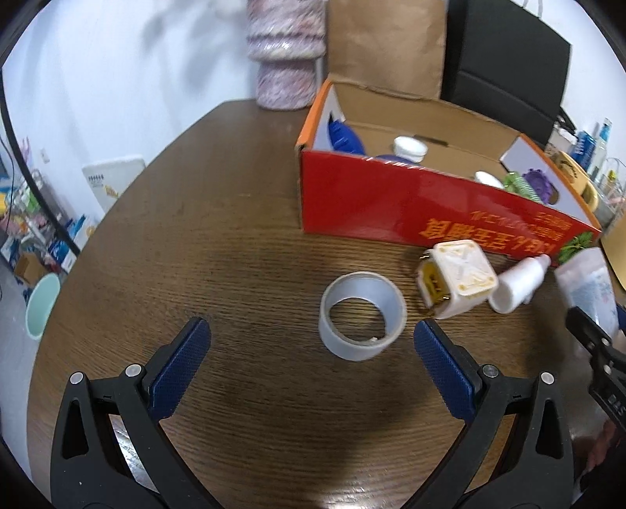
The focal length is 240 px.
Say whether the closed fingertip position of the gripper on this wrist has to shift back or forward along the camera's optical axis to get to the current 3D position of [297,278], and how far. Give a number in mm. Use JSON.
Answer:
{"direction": "forward", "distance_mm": 23}

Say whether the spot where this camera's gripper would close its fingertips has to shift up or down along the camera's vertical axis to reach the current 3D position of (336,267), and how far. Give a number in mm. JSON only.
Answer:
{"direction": "up", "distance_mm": 22}

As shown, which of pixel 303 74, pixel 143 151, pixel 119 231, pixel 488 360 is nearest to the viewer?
pixel 488 360

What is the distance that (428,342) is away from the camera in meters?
0.090

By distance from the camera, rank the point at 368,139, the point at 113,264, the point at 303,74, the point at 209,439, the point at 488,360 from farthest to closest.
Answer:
the point at 303,74 → the point at 368,139 → the point at 113,264 → the point at 488,360 → the point at 209,439

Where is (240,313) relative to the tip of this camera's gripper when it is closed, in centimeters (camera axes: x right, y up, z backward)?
(-4.2, -0.4, -0.6)

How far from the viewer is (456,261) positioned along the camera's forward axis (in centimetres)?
12.5

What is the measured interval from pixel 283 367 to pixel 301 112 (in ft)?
1.203

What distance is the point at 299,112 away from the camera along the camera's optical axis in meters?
0.352

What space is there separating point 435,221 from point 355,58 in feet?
1.124

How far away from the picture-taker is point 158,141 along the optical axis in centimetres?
53.2

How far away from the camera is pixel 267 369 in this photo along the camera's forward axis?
4.58 inches

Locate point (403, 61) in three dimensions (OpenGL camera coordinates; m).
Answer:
(0.151, 0.306, -0.286)

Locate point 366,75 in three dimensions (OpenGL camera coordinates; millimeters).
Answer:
(94, 293, -324)

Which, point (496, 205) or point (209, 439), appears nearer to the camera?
point (209, 439)

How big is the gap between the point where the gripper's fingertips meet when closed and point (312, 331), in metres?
0.012

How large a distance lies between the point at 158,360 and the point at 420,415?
0.420 feet

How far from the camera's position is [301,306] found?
0.142 m

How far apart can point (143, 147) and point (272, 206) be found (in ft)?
2.107

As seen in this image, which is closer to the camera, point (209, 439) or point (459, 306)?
point (209, 439)

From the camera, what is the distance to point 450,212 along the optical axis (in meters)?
0.138

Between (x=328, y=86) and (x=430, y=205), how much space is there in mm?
191

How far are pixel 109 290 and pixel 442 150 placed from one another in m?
0.416

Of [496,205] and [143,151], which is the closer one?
[496,205]

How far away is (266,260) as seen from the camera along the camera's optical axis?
0.163 metres

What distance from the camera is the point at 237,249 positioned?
0.552 ft

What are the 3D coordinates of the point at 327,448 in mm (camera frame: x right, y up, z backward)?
(8, -99, -90)
